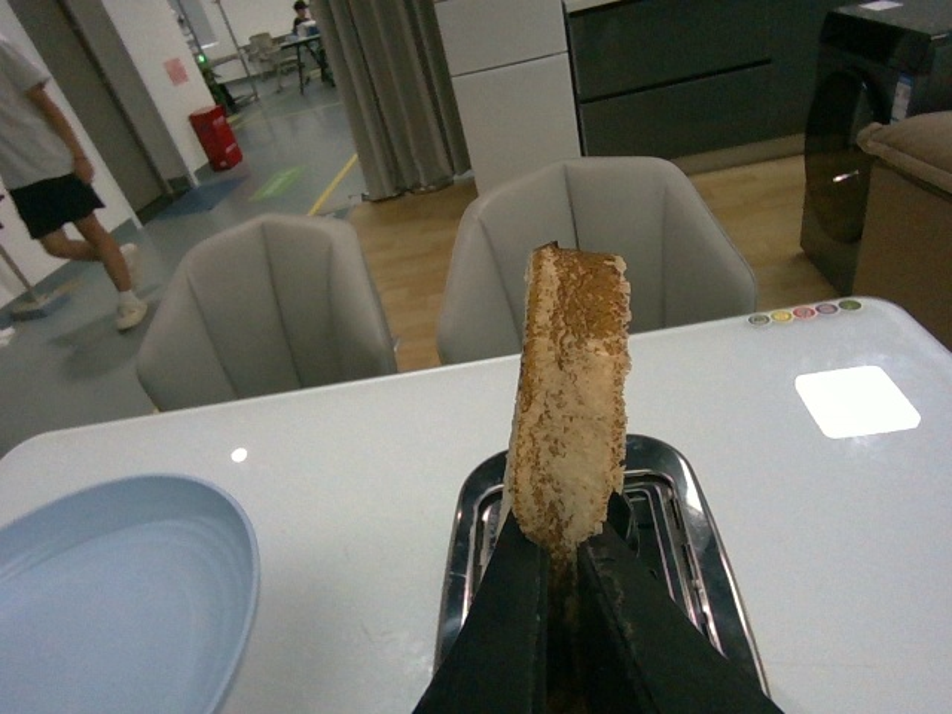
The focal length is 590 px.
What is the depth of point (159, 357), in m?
0.998
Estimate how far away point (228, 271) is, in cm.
102.1
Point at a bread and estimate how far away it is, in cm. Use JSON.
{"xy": [567, 442], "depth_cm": 9.0}
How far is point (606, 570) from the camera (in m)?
0.076
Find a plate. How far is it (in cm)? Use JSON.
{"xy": [130, 576], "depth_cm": 30.0}
